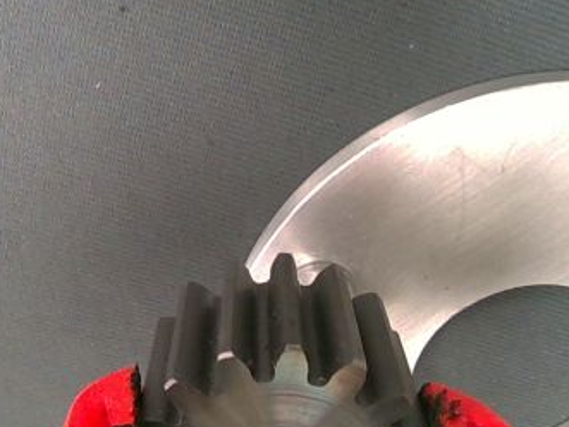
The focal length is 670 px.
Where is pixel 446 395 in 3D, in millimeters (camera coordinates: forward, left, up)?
(90, -21, -24)

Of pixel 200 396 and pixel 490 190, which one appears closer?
pixel 200 396

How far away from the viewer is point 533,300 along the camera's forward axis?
16.2cm

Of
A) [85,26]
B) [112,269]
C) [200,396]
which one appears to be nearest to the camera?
[200,396]

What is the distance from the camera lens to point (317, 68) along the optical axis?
0.136 metres

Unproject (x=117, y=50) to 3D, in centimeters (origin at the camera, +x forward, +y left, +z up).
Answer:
(13.2, 3.3, 3.2)

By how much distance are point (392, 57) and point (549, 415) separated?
10.4cm

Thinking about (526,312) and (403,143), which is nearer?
(403,143)

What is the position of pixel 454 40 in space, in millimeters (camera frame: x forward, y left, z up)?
(137, -33, 34)

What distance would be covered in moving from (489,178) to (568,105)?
0.020 meters

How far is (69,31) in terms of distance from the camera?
13.0cm

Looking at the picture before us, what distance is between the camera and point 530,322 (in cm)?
16.5

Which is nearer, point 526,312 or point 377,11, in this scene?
point 377,11

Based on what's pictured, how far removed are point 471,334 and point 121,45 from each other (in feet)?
0.342

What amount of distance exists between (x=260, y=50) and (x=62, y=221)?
57mm

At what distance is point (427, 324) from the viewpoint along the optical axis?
0.156 meters

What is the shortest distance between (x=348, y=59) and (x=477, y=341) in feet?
0.249

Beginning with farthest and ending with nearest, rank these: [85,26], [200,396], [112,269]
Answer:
[112,269] > [85,26] > [200,396]

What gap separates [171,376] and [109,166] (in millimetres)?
71

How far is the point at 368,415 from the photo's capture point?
0.279 feet

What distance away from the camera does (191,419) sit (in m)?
0.084

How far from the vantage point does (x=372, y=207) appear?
0.142 meters

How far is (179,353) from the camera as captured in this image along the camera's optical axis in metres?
0.085
